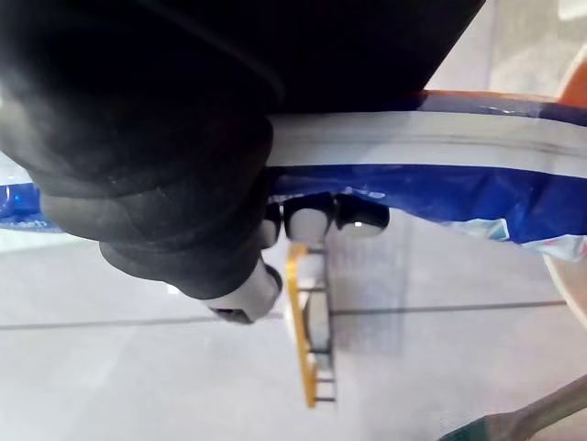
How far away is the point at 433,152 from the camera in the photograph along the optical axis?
88 mm

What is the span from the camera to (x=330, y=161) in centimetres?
8.9

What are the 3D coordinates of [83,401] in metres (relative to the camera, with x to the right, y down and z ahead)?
(-0.474, 0.402, 0.641)

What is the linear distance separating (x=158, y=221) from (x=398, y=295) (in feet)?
1.76

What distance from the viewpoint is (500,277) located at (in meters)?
0.46

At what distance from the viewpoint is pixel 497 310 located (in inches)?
19.77

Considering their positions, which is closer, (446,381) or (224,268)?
(224,268)

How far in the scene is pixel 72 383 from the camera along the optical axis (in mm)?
627

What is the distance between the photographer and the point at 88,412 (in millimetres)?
649

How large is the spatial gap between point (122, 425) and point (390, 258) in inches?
28.69

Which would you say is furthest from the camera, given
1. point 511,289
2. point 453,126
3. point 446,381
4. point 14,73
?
point 446,381

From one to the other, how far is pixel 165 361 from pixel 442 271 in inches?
23.13

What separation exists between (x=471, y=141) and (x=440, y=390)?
26.73 inches

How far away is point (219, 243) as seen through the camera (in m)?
0.07

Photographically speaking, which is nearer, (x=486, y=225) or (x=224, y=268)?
(x=224, y=268)

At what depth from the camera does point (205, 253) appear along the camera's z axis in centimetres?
7.4

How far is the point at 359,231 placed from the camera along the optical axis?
11.3 centimetres

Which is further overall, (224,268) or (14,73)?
(224,268)

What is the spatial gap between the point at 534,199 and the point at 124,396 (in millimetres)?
797

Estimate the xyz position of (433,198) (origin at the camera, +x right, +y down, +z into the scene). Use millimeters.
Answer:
(53, -11, 100)

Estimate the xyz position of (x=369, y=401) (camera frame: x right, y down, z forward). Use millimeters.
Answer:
(181, 373, 605)

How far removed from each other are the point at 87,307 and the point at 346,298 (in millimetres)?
522

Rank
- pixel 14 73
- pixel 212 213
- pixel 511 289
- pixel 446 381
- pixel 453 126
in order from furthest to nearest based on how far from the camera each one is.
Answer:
pixel 446 381, pixel 511 289, pixel 453 126, pixel 212 213, pixel 14 73
